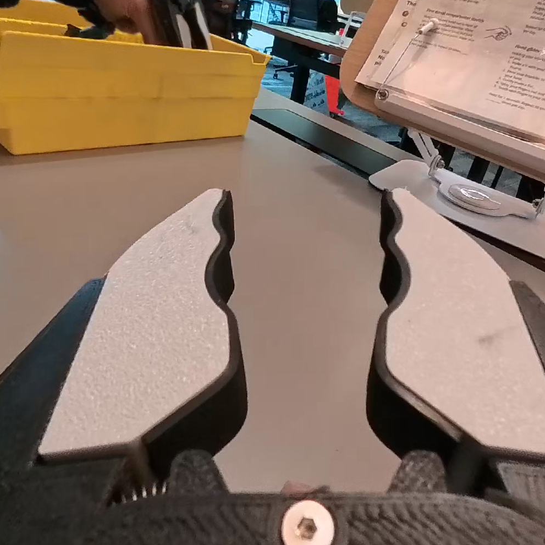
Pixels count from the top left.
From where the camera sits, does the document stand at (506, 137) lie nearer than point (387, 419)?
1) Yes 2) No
2) No
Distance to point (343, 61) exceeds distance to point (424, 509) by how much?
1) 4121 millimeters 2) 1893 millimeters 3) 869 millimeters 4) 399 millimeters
4) 399 millimeters
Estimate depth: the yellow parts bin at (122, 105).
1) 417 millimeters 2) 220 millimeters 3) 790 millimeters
1) 417 millimeters
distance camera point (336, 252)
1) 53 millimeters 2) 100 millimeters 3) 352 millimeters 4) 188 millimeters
3) 352 millimeters
